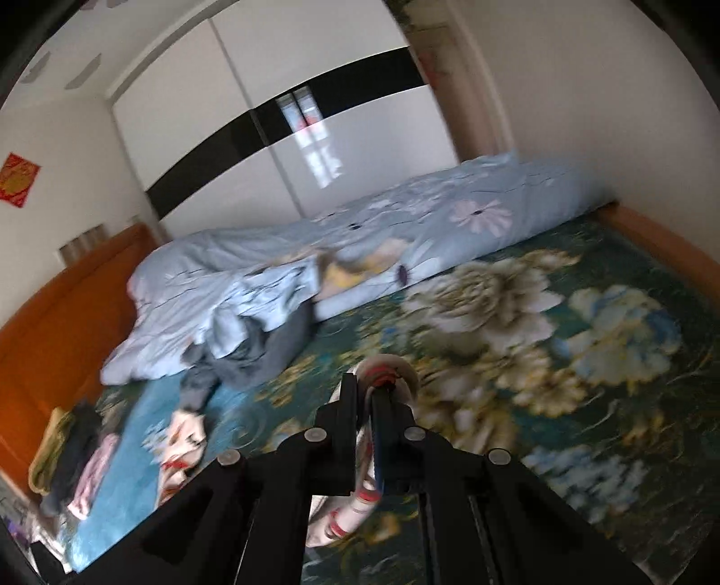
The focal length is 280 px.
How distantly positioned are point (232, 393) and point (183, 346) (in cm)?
30.7

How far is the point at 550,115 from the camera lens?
1.574 metres

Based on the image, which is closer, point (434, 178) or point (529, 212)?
point (529, 212)

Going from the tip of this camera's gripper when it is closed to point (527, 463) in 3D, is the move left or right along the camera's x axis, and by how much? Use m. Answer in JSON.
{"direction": "right", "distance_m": 0.159}

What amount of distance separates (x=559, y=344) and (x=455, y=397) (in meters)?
0.153

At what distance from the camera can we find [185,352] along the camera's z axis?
61.8cm

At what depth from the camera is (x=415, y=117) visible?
1.288 metres

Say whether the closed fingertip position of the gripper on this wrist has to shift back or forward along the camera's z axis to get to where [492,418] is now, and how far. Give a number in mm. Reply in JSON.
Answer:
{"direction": "forward", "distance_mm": 129}

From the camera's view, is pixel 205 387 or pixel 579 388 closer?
pixel 579 388

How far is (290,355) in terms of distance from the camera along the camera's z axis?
49.8 centimetres

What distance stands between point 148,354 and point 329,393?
75.1cm

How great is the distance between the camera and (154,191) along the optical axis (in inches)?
58.98

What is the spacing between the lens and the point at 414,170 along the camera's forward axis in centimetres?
147.9

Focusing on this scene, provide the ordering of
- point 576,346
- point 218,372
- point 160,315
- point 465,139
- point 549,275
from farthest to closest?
point 465,139 → point 160,315 → point 218,372 → point 549,275 → point 576,346

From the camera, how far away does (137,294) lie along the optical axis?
1082mm

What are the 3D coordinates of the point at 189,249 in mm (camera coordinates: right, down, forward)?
(-738, -264, 1015)

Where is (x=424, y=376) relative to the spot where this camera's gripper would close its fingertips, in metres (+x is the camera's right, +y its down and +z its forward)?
(0.084, 0.051, 0.219)

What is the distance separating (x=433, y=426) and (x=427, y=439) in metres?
0.238

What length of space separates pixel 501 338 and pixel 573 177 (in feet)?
1.634

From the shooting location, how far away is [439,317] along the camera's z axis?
430 mm

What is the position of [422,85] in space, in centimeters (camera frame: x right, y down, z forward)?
(36.2, -129.0, 116.8)

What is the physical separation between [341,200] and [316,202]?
0.517 feet

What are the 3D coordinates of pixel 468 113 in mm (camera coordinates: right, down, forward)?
(1229, -2215, 2360)

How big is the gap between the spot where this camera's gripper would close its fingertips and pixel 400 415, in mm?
43

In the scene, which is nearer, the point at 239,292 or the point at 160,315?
the point at 239,292

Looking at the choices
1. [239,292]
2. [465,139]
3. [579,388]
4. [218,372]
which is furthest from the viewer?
[465,139]

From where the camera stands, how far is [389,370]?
0.376 ft
